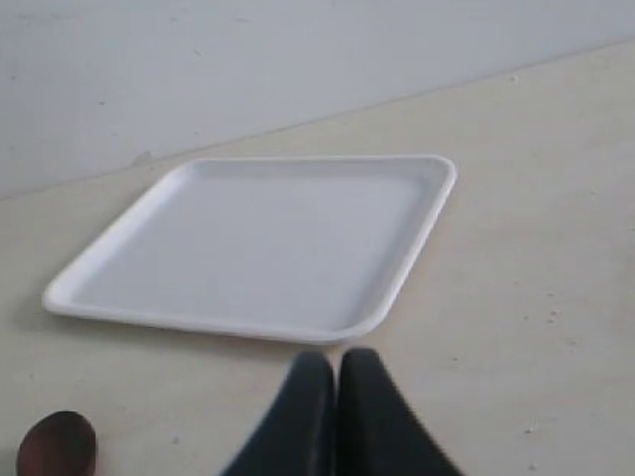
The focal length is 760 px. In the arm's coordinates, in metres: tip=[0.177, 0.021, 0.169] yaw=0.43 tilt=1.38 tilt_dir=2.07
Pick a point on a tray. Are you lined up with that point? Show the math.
Tray: pixel (265, 247)
Where the gripper would land, going straight down: below the image
Offset right in the image: about -0.106 m
Offset up in the image: about 0.347 m
Image right, in the arm's axes = (cos(yaw), sin(yaw)) = (cos(0.43), sin(0.43)) = (0.909, 0.417)
Image up, in the arm's axes = (-sin(yaw), cos(yaw)) = (-0.417, 0.909)
Move = offset right * image right + offset up * image up = -0.106 * (0.909, 0.417) + 0.347 * (-0.417, 0.909) = (-0.241, 0.271) m
New position = tip + move = (0.177, 0.021) + (-0.241, 0.271) = (-0.064, 0.292) m
Length of the move = sqrt((-0.241)^2 + 0.271^2) = 0.363 m
Lined up (within 0.02 m)? 0.363 >= 0.02, so no
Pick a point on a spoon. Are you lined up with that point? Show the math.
Spoon: pixel (62, 473)
Where the gripper would land, going straight down: below the image
Offset right in the image: about -0.192 m
Offset up in the image: about 0.166 m
Image right, in the arm's axes = (cos(yaw), sin(yaw)) = (cos(0.43), sin(0.43)) = (0.909, 0.417)
Image up, in the arm's axes = (-sin(yaw), cos(yaw)) = (-0.417, 0.909)
Move = offset right * image right + offset up * image up = -0.192 * (0.909, 0.417) + 0.166 * (-0.417, 0.909) = (-0.244, 0.071) m
New position = tip + move = (0.177, 0.021) + (-0.244, 0.071) = (-0.067, 0.092) m
Length of the move = sqrt((-0.244)^2 + 0.071^2) = 0.254 m
Lined up (within 0.02 m)? 0.254 >= 0.02, so no
